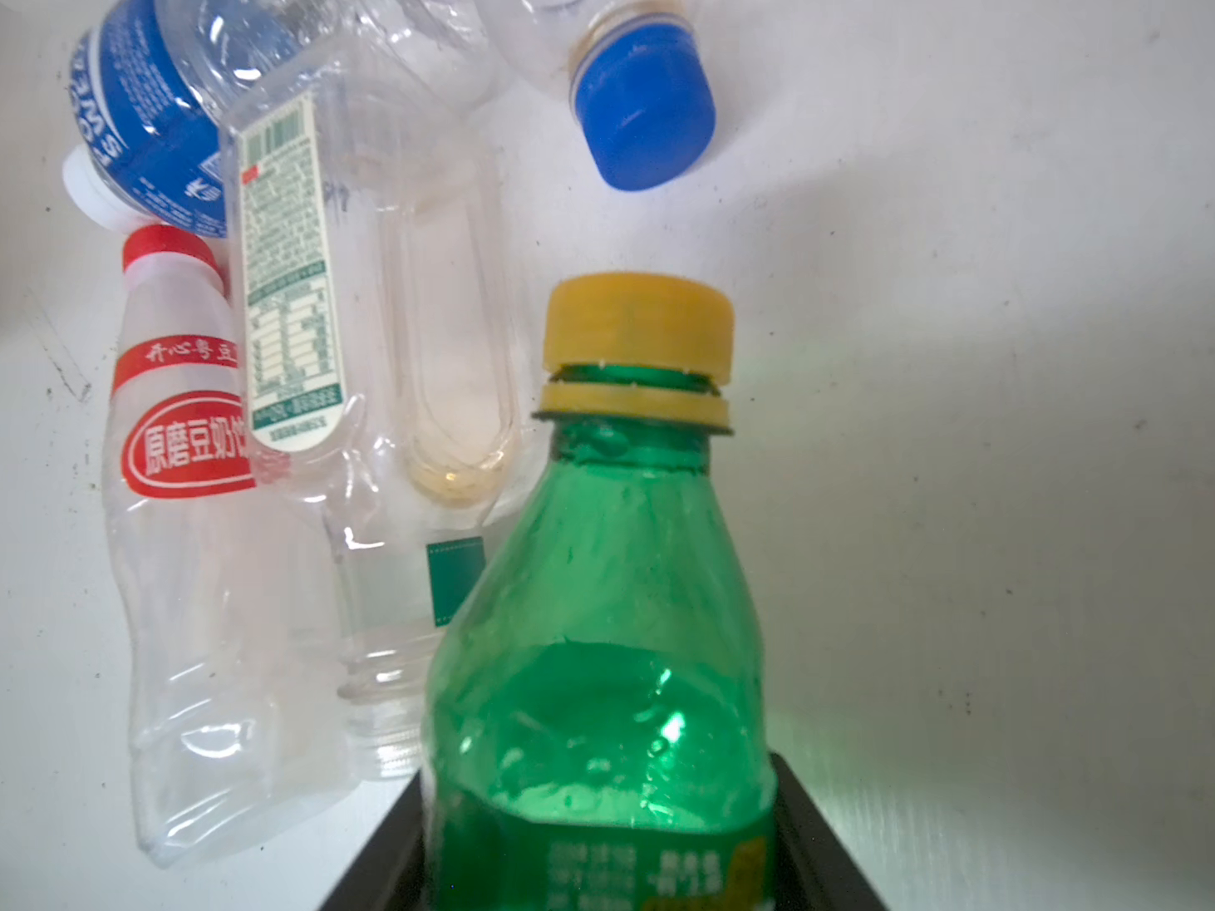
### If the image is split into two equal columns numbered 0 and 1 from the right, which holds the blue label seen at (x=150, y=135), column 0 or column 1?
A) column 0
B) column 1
B) column 1

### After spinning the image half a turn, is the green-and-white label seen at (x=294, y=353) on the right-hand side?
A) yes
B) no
A) yes

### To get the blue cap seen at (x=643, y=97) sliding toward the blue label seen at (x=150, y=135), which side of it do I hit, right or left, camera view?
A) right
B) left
A) right

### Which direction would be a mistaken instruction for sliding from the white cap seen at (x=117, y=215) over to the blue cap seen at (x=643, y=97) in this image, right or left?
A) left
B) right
A) left

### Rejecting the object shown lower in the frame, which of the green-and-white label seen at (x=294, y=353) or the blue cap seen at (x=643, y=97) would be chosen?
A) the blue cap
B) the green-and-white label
A) the blue cap

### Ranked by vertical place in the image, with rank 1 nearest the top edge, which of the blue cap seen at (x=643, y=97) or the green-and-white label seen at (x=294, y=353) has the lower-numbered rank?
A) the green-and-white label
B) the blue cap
B) the blue cap

